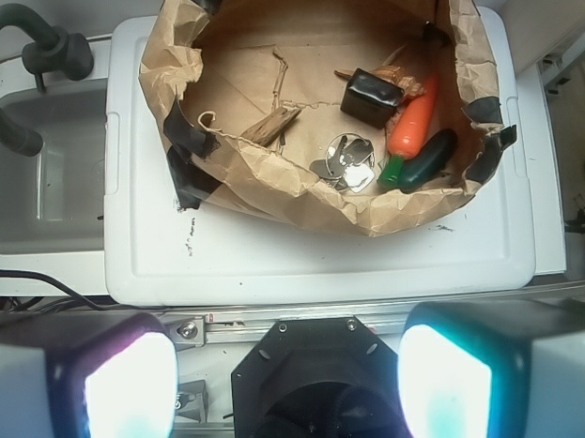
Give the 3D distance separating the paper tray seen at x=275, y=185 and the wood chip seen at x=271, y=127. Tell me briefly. About 11.4 centimetres.
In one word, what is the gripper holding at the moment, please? Nothing
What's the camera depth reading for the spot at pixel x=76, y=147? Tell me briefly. Its depth is about 29.8 centimetres.
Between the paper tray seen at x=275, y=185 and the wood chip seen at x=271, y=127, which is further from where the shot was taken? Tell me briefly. the wood chip
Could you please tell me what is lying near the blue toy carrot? The carrot is orange, not blue; a dark green object lies beside it.
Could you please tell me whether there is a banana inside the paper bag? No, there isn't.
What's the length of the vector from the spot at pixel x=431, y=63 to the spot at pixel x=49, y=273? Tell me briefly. Roughly 43.5 centimetres.
